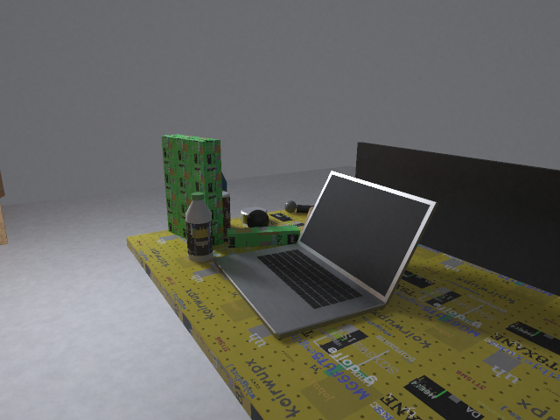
Operator: how far apart the bottle located at (199, 229) and the box located at (262, 236)
Measure in inches. Number only.
Robot: 7.4
Operator: how far away is the bottle located at (199, 229) from the camera in this shot
Measure in inches. Number only.
Robot: 35.9
Operator: Estimate depth: the laptop located at (333, 258). Measure in inches. Number only.
Robot: 35.0
Operator: Give me the range from the camera to the spot at (390, 288). Measure in inches. Number only.
Robot: 28.9
Operator: what depth is the box located at (262, 236) at
Measure in inches. Number only.
Robot: 40.5
Operator: Based on this photo, what's the distance between the laptop located at (333, 258) and the spot at (225, 290)? Measure in inches. Number only.
Robot: 10.2
Operator: how far between the spot at (245, 283) and the spot at (204, 234)
Measure in inches. Number only.
Robot: 7.2
Operator: Between the spot at (245, 283) and the spot at (318, 257), which is nearer the lens?
Robot: spot at (245, 283)
